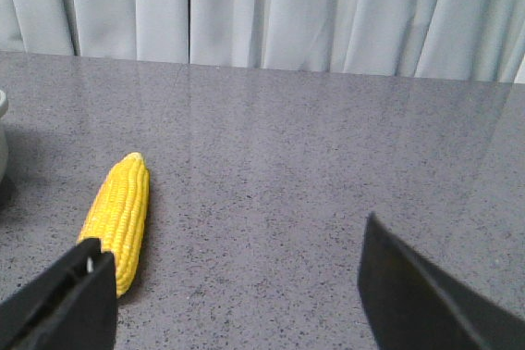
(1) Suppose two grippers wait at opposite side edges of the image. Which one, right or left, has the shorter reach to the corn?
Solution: left
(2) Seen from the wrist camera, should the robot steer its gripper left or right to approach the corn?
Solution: left
